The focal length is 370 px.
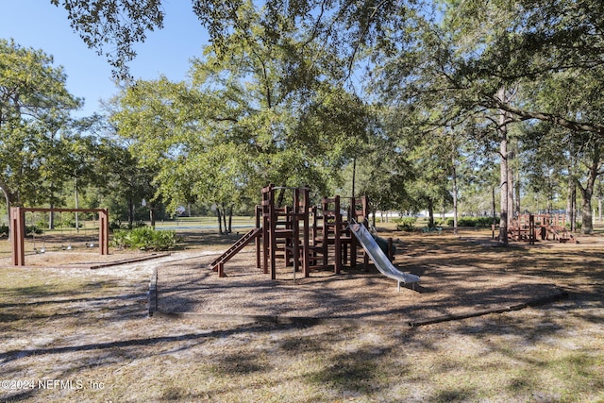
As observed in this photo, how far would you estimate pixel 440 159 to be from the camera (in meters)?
14.2

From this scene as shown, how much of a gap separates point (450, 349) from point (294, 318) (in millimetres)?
2201

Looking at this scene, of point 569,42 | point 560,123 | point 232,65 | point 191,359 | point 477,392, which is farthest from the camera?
point 232,65

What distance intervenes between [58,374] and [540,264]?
12706 mm

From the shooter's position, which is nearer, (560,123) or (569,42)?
(569,42)

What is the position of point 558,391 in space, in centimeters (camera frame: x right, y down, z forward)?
(228, 169, 333)

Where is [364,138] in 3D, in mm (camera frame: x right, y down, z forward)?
(1764, -1777, 10516)

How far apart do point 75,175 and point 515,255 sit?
23504 millimetres

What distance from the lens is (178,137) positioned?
1656 centimetres

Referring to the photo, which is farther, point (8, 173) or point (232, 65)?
point (8, 173)

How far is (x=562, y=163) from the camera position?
16.8 metres

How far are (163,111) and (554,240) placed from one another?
22.0 metres

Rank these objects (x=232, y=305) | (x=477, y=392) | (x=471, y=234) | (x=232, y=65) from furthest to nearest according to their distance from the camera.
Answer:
(x=471, y=234) > (x=232, y=65) > (x=232, y=305) > (x=477, y=392)

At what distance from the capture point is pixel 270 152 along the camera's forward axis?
16.8 metres

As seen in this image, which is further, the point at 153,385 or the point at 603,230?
the point at 603,230

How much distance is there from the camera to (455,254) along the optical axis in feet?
48.6

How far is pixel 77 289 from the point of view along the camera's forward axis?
8.26 metres

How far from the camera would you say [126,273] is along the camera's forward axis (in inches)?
415

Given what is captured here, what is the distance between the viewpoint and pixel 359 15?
722cm

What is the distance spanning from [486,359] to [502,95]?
718 inches

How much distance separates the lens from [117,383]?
361 centimetres

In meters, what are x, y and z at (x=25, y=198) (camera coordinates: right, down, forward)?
(-15.46, -0.16, 20.95)

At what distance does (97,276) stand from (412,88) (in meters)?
9.80
